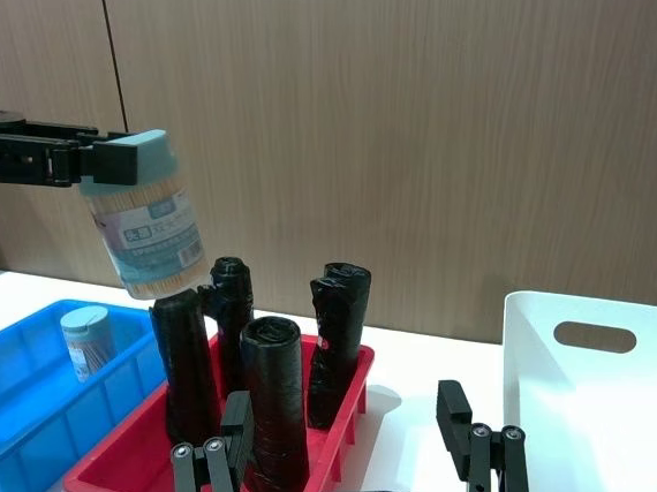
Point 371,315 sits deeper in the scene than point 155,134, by 42.5 cm.
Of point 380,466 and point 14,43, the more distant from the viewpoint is point 14,43.
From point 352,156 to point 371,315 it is 22.8 cm.
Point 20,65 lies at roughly 70.3 cm from the camera.
